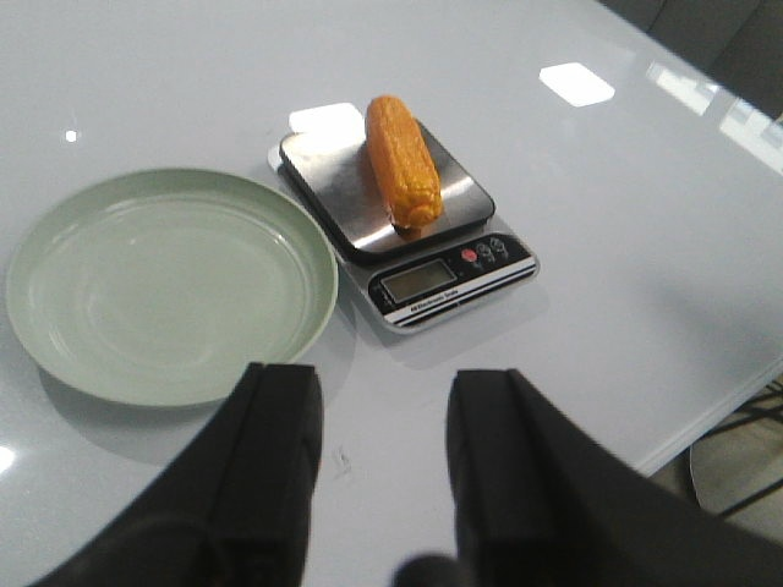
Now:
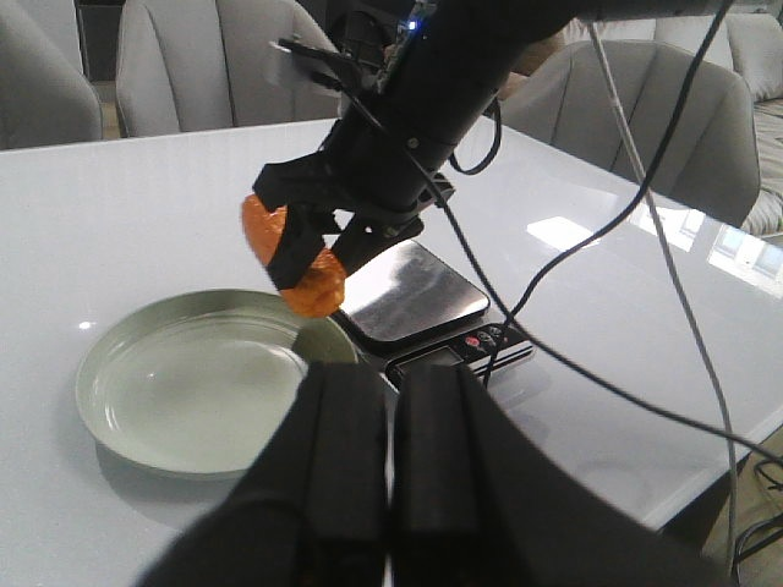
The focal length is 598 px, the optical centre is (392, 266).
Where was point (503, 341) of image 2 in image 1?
[504, 257]
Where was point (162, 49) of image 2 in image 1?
out of view
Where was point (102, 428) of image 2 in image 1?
[42, 344]
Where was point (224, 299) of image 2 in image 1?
[188, 179]
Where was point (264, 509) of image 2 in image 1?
on the gripper
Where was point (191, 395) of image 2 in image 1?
[148, 302]
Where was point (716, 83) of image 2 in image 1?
out of view
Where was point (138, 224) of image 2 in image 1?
[87, 66]
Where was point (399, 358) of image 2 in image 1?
[385, 272]
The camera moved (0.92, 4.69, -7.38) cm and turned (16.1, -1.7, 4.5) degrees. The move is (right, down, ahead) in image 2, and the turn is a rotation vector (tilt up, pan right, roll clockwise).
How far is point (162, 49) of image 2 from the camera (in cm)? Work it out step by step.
In image 1: out of view, so can't triangulate
Depth ≈ 110.7 cm
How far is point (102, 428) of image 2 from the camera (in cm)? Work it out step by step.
In image 1: (42, 344)
Lens distortion: small
Corrected for the turn = (42, 344) rotated by (-16.1, 1.7, -4.5) degrees = (51, 553)
Disparity in y = 553 - 428 = 125 px
Pixels from centre = 553 - 266 = 287 px
Depth = (focal length * move down - pixels from centre * move ahead) / disparity = (598 * 4.69 - 287 * (-7.38)) / 125 = (2804.62 - (-2118.06)) / 125 = 4922.68 / 125 = 39.4 cm
